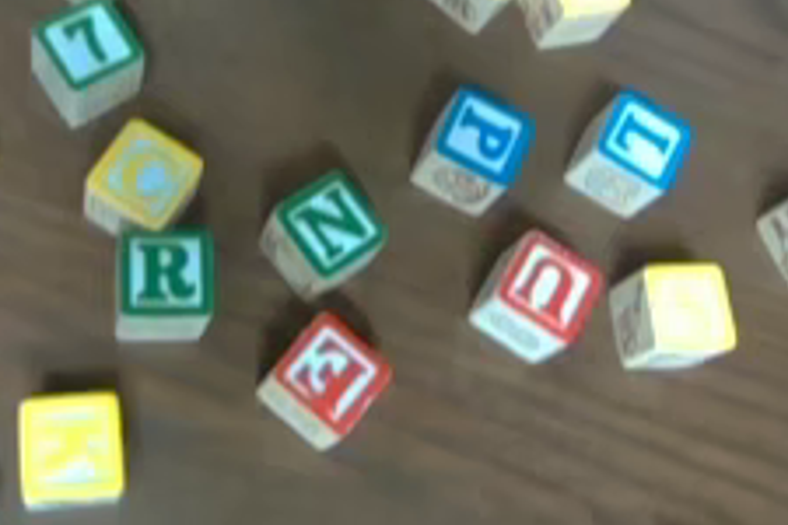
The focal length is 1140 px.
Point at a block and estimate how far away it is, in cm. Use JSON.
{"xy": [330, 376], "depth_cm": 36.4}
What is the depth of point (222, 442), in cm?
38.0
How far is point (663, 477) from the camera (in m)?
0.40
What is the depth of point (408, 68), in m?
0.45
